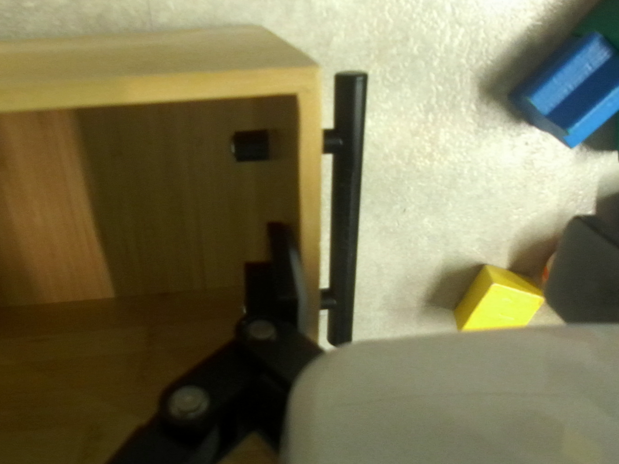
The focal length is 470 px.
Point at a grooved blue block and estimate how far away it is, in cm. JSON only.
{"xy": [578, 85], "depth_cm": 22.6}
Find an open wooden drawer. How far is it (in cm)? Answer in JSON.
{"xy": [309, 195], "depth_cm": 12.4}
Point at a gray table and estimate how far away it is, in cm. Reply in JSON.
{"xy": [424, 165], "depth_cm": 27.3}
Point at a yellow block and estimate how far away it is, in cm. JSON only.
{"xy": [496, 299], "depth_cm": 28.4}
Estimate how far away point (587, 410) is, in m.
0.068
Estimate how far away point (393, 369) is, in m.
0.076
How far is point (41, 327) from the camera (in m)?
0.268
